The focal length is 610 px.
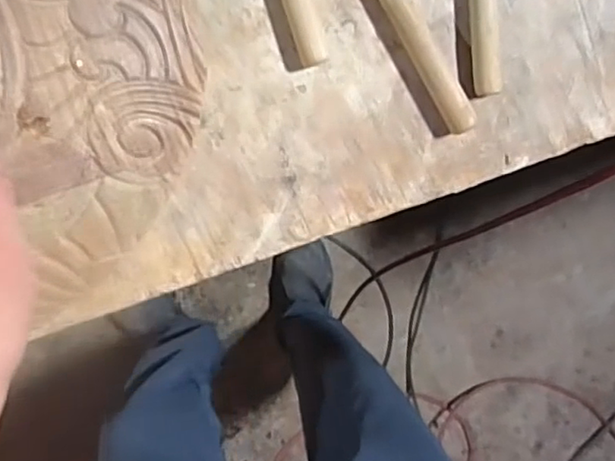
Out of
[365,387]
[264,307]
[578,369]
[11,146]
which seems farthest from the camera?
[578,369]

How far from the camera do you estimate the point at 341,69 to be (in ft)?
1.078

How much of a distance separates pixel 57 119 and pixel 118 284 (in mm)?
99

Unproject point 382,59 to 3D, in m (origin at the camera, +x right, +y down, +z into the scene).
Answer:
(0.041, -0.096, 0.330)

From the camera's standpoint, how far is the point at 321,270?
47.99 inches

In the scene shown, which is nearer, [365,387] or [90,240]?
[90,240]

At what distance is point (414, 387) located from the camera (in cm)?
134.6

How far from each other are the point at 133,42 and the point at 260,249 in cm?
12.9

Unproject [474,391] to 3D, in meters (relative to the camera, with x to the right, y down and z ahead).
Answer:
(0.364, 0.343, 1.385)

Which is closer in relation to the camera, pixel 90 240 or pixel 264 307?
pixel 90 240

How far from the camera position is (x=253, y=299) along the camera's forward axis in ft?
4.130

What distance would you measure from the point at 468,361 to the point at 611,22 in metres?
1.105

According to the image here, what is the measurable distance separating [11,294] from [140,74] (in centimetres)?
11.4

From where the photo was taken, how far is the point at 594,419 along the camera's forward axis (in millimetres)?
1459

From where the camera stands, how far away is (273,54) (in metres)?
0.322

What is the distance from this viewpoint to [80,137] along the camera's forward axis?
0.285 m

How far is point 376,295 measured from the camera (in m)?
1.288

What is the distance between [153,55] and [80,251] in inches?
4.09

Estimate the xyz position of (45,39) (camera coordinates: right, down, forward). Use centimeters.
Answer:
(-11.9, -8.8, 27.1)

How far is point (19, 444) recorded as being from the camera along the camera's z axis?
4.154 ft

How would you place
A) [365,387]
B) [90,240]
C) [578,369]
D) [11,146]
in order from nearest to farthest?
[11,146], [90,240], [365,387], [578,369]

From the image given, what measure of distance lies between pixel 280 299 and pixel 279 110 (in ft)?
2.981

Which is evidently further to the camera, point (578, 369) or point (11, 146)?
point (578, 369)
